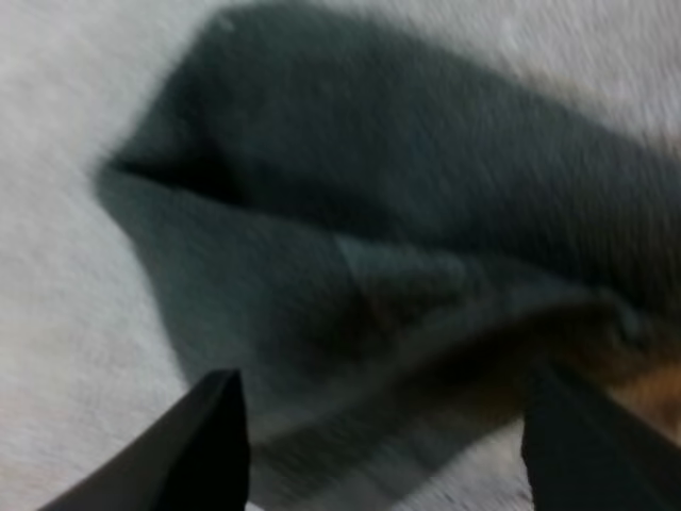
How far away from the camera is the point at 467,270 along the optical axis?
0.498ft

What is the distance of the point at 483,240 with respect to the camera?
5.93 inches

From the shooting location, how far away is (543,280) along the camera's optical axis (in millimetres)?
147

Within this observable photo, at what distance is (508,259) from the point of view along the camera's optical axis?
14.9 cm

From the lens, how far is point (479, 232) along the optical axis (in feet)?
0.495

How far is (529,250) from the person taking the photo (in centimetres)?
14.8

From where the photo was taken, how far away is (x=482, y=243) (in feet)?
0.494

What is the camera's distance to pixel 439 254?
15.4 cm

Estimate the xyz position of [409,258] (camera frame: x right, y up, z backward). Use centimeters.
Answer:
(1.5, 0.2, -15.8)

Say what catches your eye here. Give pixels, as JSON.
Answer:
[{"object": "towel", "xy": [363, 244]}]
